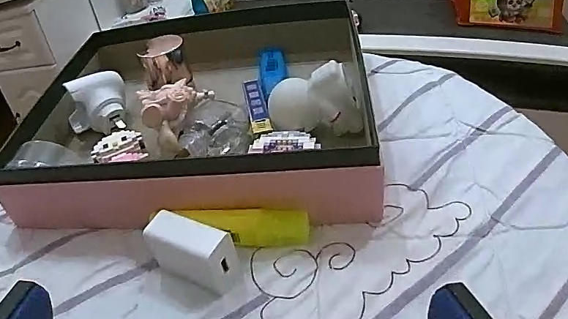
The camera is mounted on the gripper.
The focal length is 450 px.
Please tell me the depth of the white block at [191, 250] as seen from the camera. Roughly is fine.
24 cm
